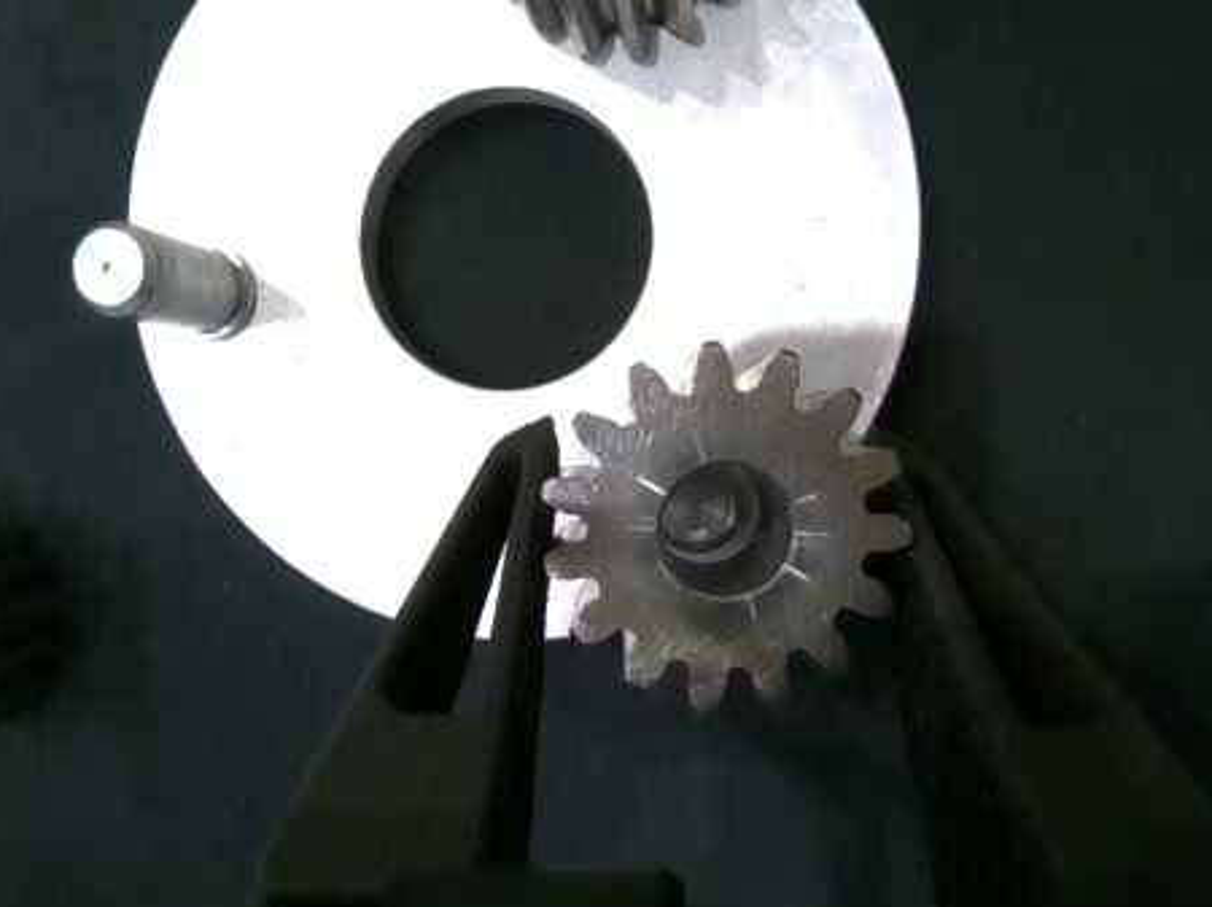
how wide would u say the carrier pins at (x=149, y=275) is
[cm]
1.3 centimeters
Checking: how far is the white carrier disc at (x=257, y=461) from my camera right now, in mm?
155 millimeters
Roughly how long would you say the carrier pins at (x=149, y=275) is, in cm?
2.8 centimeters
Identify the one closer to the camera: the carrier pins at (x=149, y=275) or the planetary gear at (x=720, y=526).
the planetary gear
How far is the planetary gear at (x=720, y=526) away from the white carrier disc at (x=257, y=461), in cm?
9.5 centimeters
